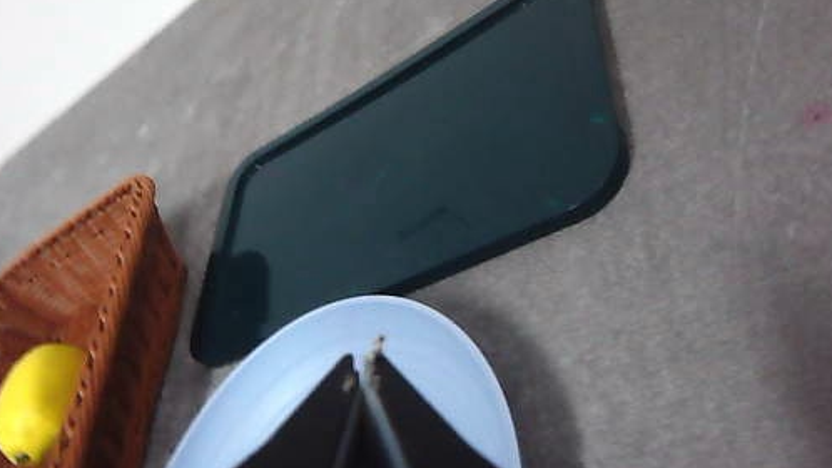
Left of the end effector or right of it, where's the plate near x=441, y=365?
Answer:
right
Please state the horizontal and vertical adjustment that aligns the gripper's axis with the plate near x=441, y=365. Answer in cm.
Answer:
2.9 cm to the right, 7.9 cm down
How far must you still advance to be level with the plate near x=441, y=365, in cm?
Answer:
14.3 cm
